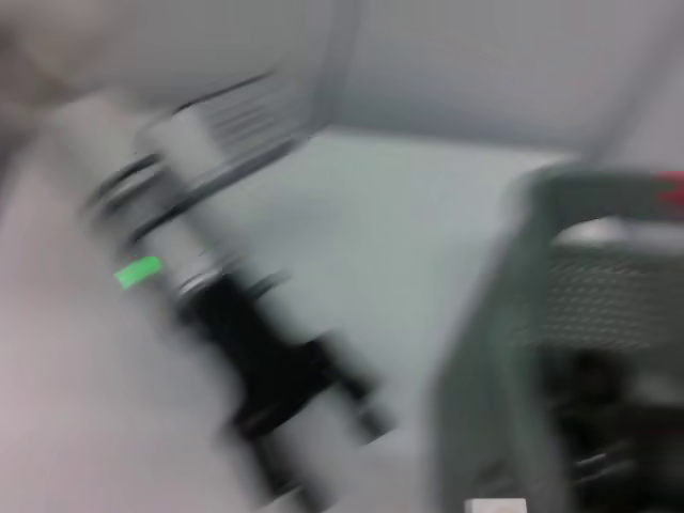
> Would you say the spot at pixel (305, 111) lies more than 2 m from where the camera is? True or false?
False.
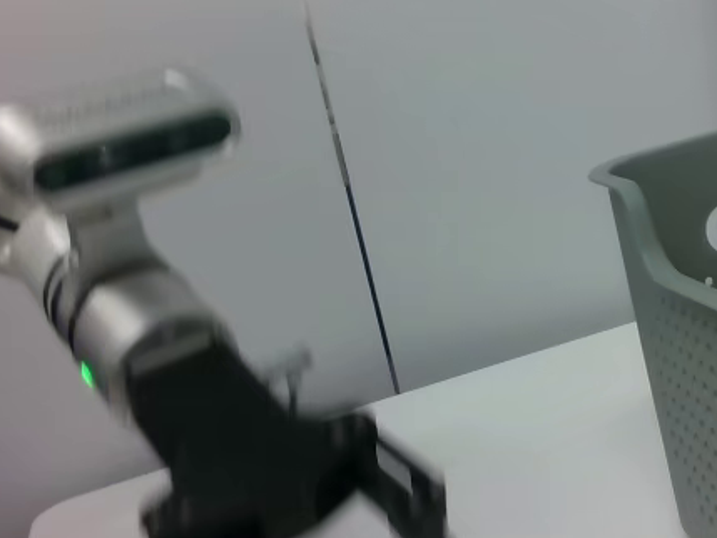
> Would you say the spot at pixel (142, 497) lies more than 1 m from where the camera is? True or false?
False.
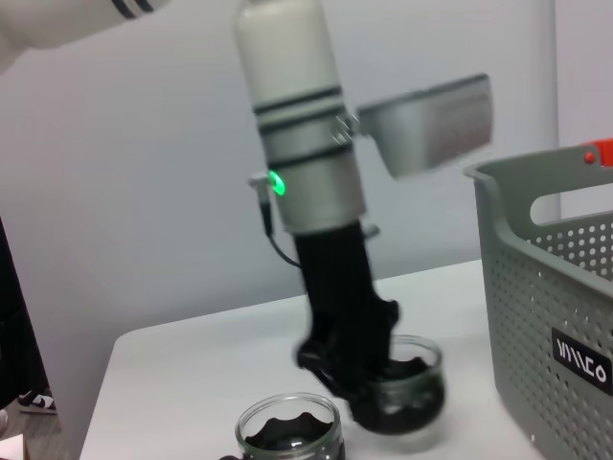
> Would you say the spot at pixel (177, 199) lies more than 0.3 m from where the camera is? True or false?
True.
